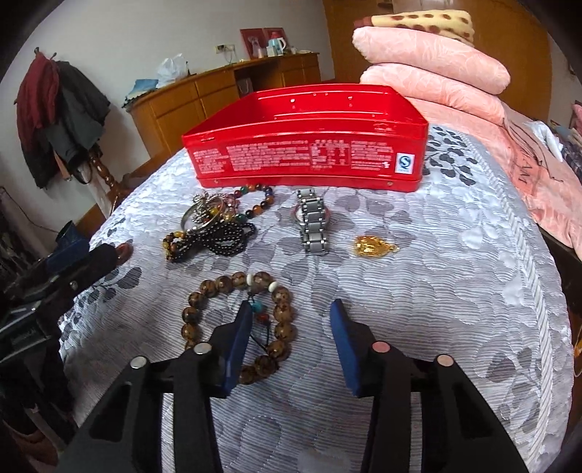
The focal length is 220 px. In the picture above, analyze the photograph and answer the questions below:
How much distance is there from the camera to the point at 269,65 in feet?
5.562

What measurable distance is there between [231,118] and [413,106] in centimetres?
24.9

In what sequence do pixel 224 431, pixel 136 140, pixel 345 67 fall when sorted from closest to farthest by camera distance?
pixel 224 431, pixel 136 140, pixel 345 67

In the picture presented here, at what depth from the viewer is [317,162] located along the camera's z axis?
19.0cm

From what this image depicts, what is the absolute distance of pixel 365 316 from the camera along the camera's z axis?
12.0cm

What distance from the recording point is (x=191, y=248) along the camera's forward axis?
0.556ft

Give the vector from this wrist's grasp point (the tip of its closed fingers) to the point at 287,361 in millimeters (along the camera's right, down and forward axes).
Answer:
(-3, 25, -19)

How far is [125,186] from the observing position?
1.275m

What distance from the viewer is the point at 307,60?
75.73 inches

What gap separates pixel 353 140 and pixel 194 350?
0.590ft

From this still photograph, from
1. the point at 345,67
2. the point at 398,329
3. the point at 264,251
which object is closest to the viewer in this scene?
the point at 398,329

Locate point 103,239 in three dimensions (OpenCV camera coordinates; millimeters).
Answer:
(-253, -12, 223)

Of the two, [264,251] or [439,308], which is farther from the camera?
[264,251]

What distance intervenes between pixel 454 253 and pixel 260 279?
142 mm

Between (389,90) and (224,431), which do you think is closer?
(224,431)

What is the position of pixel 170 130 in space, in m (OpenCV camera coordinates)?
(-0.831, -0.812, 1.231)

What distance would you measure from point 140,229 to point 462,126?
84.4 centimetres

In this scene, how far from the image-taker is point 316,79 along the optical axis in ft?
7.252

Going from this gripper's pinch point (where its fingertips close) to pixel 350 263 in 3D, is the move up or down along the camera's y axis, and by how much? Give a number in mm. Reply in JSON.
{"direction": "up", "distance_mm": 26}

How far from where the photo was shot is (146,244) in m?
0.196

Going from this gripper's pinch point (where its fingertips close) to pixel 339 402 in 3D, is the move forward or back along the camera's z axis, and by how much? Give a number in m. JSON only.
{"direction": "back", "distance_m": 0.039}

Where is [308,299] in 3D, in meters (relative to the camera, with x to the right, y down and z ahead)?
(0.011, 0.031, 0.134)

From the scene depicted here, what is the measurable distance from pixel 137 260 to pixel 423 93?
98.4 centimetres

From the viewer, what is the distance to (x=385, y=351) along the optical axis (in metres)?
0.070

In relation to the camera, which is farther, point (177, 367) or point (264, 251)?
point (264, 251)

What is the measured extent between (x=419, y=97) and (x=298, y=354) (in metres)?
0.957

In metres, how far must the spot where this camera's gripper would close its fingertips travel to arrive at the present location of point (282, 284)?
0.021
